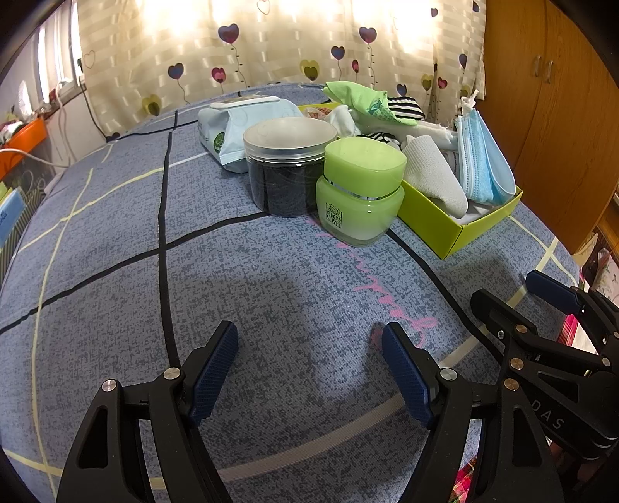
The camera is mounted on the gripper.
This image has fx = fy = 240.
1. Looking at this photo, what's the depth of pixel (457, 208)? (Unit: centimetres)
13.8
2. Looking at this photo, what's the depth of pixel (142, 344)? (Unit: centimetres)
10.9
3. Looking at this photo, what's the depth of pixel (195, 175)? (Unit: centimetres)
22.2
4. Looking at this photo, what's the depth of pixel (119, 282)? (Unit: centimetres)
13.6
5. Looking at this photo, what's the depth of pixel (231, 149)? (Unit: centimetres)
18.5
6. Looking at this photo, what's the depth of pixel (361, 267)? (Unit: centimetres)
14.7
